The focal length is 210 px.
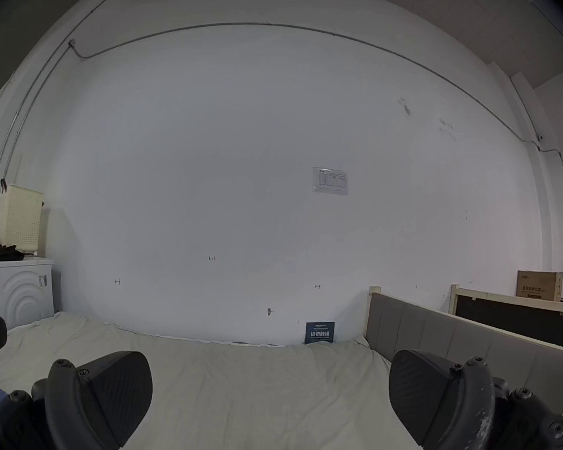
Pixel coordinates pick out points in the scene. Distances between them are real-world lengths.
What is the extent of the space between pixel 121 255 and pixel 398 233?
1.805 meters

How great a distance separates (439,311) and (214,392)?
33.60 inches

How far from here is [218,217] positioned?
1169 mm

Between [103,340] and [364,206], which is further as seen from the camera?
[364,206]

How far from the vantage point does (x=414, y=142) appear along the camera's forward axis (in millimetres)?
1423

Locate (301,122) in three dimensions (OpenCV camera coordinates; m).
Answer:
(0.137, -0.682, 1.314)

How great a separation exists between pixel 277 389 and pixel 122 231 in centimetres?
124.0

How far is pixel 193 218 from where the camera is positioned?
1.151 meters

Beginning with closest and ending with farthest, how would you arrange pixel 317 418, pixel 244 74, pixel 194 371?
pixel 317 418 → pixel 194 371 → pixel 244 74

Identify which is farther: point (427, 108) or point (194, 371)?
point (427, 108)

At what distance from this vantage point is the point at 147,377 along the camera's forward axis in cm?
6.8

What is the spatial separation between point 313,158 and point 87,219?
159.3 cm

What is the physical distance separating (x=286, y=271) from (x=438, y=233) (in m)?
1.196

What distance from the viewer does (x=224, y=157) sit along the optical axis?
122.2 cm

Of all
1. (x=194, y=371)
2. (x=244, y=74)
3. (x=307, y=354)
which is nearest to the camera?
(x=194, y=371)

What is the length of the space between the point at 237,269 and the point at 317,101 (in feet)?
4.155

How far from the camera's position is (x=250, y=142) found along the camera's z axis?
1254 millimetres

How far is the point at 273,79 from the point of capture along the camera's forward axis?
1.346m

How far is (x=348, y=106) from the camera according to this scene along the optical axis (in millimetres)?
1385

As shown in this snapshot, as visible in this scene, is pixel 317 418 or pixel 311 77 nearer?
pixel 317 418

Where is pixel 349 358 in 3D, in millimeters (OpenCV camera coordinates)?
(337, 629, 845)

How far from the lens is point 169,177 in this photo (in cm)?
116.7

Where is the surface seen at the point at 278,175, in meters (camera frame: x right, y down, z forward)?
(-0.014, -0.299, 1.245)
